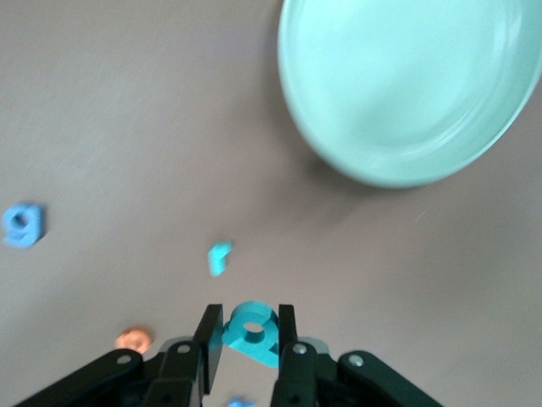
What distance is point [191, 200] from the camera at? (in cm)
26.6 cm

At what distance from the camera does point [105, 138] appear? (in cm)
24.4 cm

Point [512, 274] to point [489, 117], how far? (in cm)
17.3 cm

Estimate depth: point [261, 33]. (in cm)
23.6 cm

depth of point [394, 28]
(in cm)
24.2 cm

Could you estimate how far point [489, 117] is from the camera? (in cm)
26.0 cm

